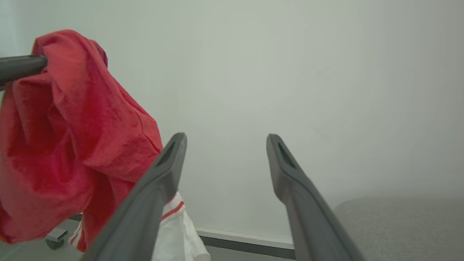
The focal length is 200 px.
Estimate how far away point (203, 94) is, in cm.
58.7
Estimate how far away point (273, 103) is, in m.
0.548
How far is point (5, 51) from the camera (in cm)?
72.5
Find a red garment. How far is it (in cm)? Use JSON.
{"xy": [80, 142], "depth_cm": 17.3}
